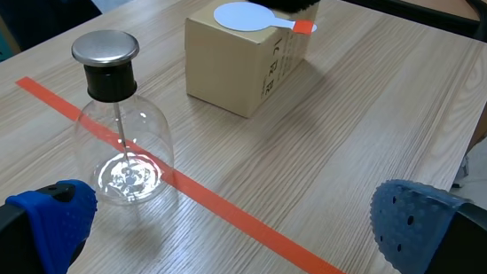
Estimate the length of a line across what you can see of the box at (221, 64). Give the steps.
Actual size ≈ 13.5 cm
Edges: (186, 88), (277, 28)
Size in pixels = √((277 − 186)² + (88 − 28)²) = 109 px
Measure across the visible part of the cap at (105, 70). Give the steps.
Actual size ≈ 5.3 cm
Edges: (105, 30), (105, 101)
Size in pixels = 101 − 30 = 71 px
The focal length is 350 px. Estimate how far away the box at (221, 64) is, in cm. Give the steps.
Distance from the camera = focal length × actual size / size in pixels = 350 × 13.5 / 109 = 43.3 cm
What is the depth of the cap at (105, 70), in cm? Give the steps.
Distance from the camera = focal length × actual size / size in pixels = 350 × 5.3 / 71 = 26.1 cm
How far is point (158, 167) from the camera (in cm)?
34.0
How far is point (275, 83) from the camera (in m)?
0.460
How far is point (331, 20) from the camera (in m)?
0.593
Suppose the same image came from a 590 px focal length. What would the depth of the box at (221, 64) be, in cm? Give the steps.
Distance from the camera = focal length × actual size / size in pixels = 590 × 13.5 / 109 = 73.1 cm
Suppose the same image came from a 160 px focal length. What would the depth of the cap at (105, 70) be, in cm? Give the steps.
Distance from the camera = focal length × actual size / size in pixels = 160 × 5.3 / 71 = 11.9 cm
